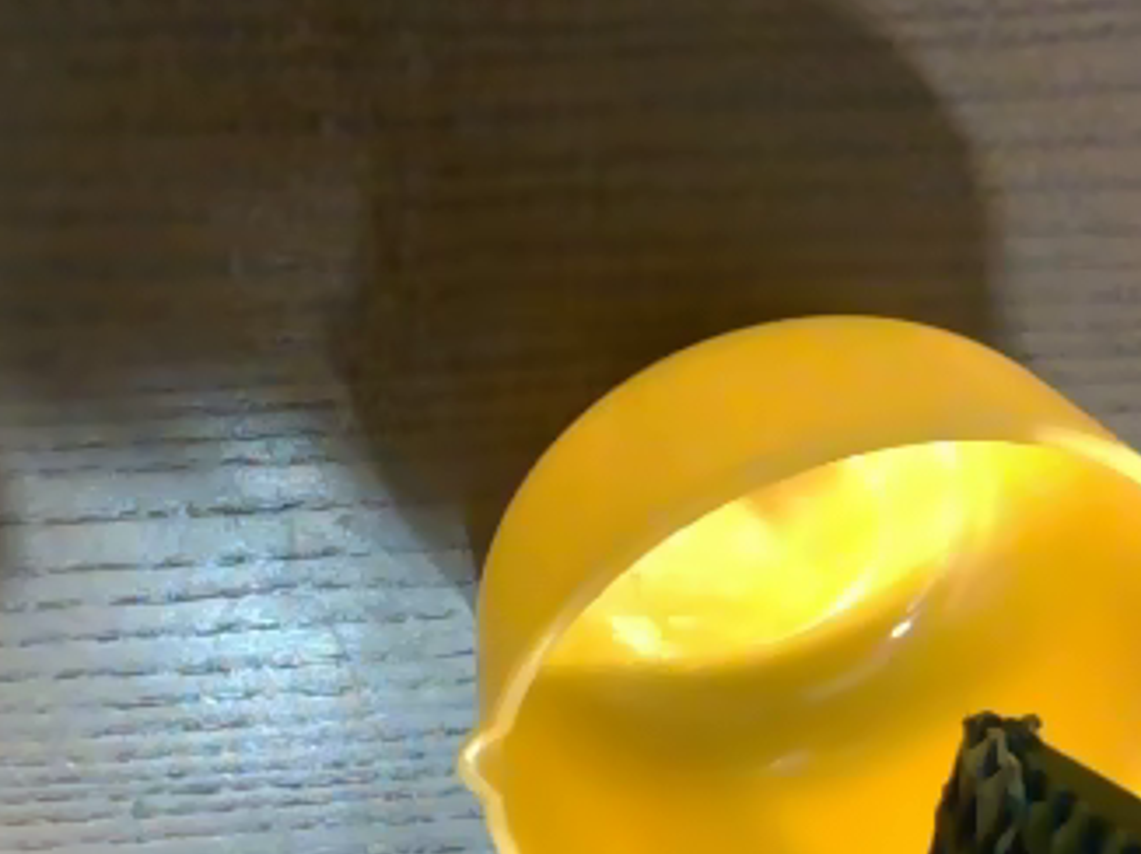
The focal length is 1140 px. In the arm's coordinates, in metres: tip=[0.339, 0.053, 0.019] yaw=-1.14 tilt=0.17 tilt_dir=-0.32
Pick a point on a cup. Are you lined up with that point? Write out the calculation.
Cup: pixel (838, 544)
Going straight down, the gripper lands at: (412, 623)
Gap right in the image ≈ 0.045 m
Gap up in the image ≈ 0.009 m
Image right, in the arm's axes = (cos(yaw), sin(yaw)) = (cos(-1.14), sin(-1.14)) = (0.418, -0.909)
Image up, in the arm's axes = (-sin(yaw), cos(yaw)) = (0.909, 0.418)
Move = gap right · image right + gap up · image up = 0.045 · (0.418, -0.909) + 0.009 · (0.909, 0.418) = (0.027, -0.037) m
Goal = tip + move = (0.339, 0.053) + (0.027, -0.037) = (0.366, 0.016) m
Distance to move = √(0.027² + (-0.037)²) = 0.046 m
Lined up (within 0.02 m)? 0.046 ≥ 0.02, so no
